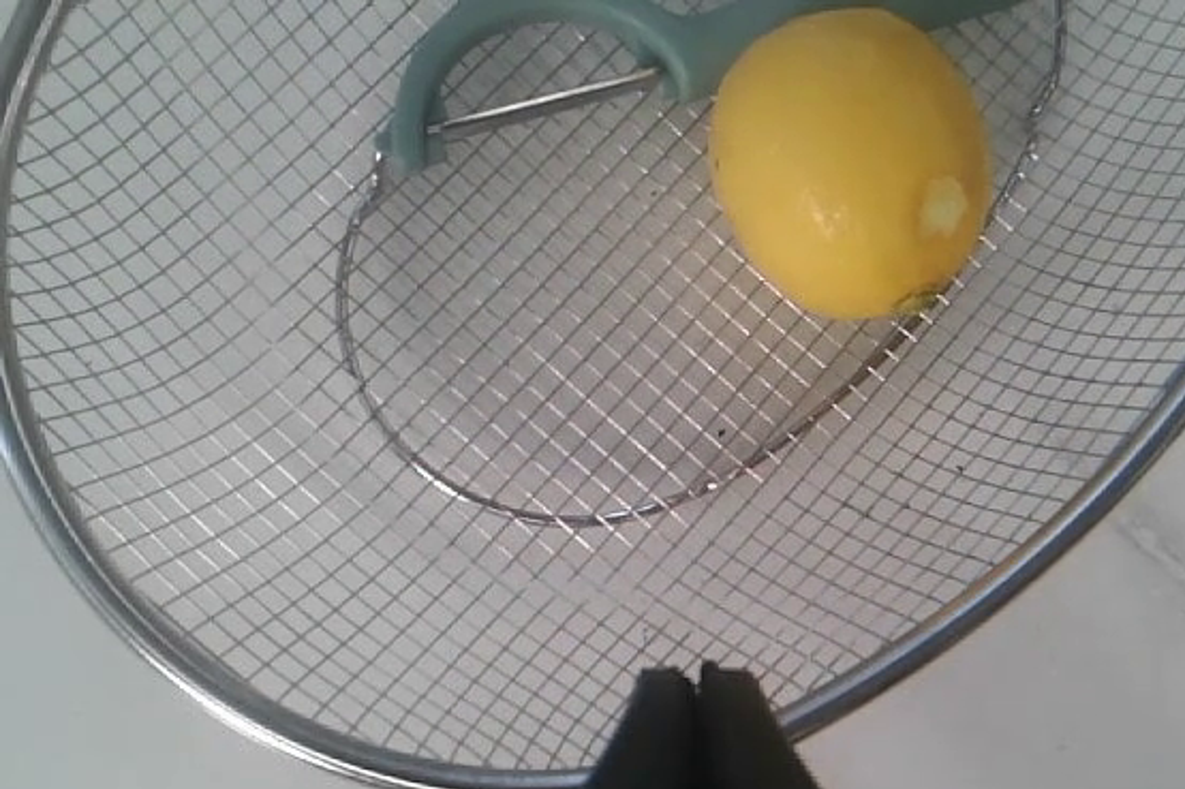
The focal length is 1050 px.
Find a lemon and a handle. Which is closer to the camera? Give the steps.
Lemon: at (848, 140), depth ~ 20.7 cm
Handle: at (691, 48), depth ~ 23.7 cm
Depths: 20.7 < 23.7
Closer to the camera: lemon
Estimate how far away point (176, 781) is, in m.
0.235
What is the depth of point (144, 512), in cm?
24.0
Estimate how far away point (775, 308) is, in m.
0.256
